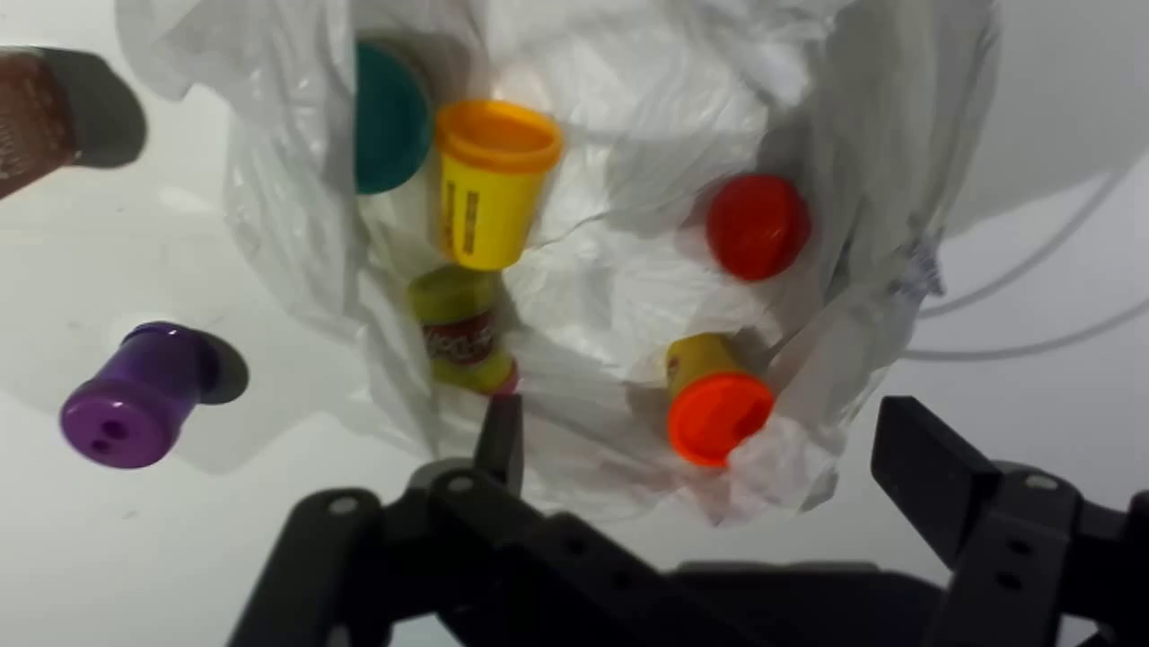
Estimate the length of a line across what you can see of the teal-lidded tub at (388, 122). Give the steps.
True size ≈ 4.4 cm
Edges: (392, 188), (395, 55)
Size in pixels = √((395 − 392)² + (188 − 55)²) = 133 px
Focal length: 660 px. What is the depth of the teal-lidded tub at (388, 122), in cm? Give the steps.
Distance from the camera = focal length × true size / size in pixels = 660 × 4.4 / 133 = 21.8 cm
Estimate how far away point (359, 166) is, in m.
0.226
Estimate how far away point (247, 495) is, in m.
0.391
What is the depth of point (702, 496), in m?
0.306
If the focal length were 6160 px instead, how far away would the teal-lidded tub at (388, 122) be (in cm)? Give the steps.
Distance from the camera = focal length × true size / size in pixels = 6160 × 4.4 / 133 = 203.8 cm
